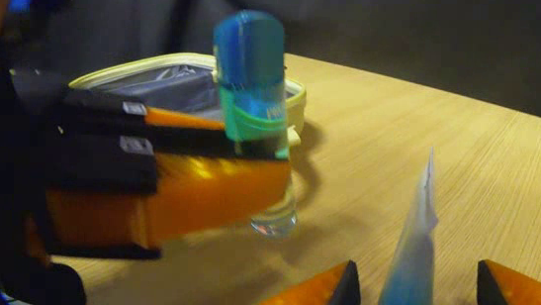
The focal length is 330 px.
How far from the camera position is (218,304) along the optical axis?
0.701 ft

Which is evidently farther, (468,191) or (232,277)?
(468,191)

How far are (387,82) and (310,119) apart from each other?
8.71 inches

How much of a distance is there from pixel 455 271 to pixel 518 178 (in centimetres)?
17.1

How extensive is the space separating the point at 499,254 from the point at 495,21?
39.8 centimetres

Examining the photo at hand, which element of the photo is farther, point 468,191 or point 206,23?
point 206,23

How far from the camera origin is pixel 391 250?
0.231m

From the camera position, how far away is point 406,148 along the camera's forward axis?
0.366 metres

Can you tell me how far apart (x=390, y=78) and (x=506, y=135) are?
29.7cm

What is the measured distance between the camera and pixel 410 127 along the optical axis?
1.352 feet

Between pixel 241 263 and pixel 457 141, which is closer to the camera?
pixel 241 263

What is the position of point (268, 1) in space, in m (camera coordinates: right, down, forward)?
(-0.039, -0.435, 0.761)

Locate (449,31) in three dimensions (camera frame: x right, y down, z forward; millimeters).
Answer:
(282, -233, 431)

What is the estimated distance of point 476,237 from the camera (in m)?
0.219

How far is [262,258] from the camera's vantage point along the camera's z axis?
0.249 metres

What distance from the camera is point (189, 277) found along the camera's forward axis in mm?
241

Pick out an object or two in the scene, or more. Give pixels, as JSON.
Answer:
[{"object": "standing tube", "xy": [409, 261]}]

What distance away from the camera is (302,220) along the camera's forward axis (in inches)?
11.11
